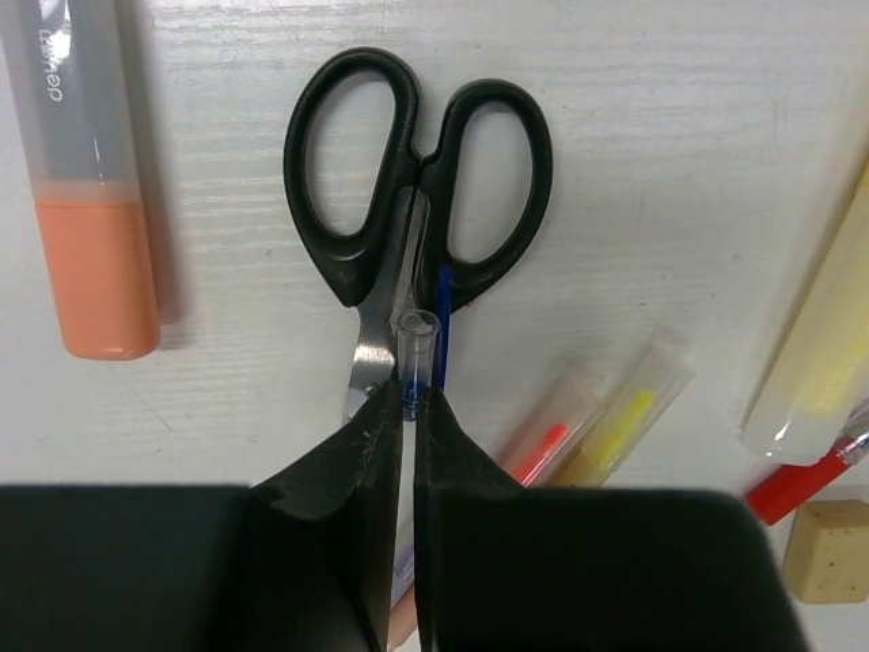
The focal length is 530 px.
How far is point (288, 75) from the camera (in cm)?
12.5
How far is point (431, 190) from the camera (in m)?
0.128
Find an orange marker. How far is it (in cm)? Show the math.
Location: (61, 46)
Opposite edges: (32, 185), (135, 171)
Apparent size = √((135 − 32)² + (185 − 171)²) = 104 px
Real size ≈ 2.3 cm
Depth = focal length × real size / apparent size = 530 × 2.3 / 104 = 11.7 cm
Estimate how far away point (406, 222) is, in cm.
13.1
